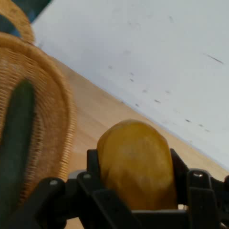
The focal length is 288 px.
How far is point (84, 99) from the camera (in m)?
0.432
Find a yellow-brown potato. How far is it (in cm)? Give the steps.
Position in the image: (137, 164)
Endpoints: (100, 170), (172, 161)
Size in the image = sqrt((172 - 100)^2 + (170 - 161)^2) = 73 px
Real size: about 3.8 cm
Distance = focal length * real size / size in the image = 288 * 3.8 / 73 = 15.0 cm
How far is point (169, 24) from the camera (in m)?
0.494
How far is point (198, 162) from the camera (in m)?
0.393
